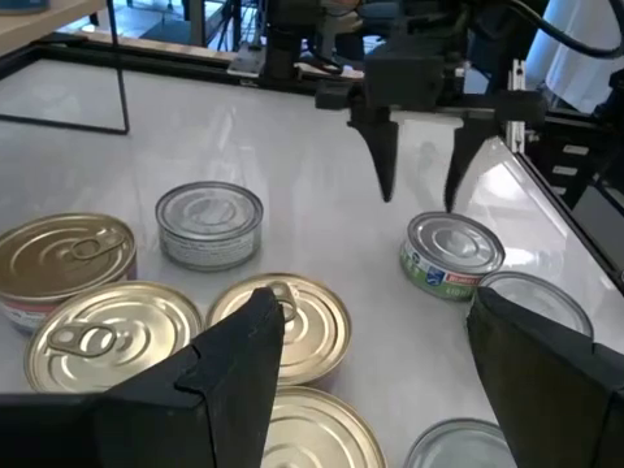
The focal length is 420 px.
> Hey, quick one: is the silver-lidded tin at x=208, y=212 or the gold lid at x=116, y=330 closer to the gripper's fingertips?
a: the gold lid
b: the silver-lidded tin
a
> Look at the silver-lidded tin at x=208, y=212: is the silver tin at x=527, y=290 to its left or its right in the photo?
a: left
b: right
b
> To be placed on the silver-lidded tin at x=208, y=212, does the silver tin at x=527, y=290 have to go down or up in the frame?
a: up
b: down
a
